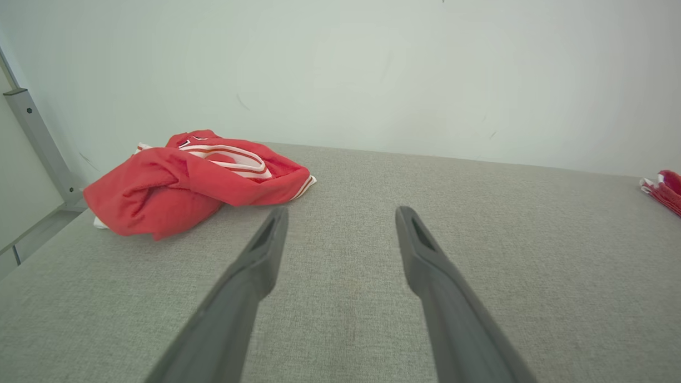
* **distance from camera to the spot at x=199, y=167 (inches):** 9
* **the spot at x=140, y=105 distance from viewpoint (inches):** 23
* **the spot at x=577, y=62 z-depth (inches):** 20
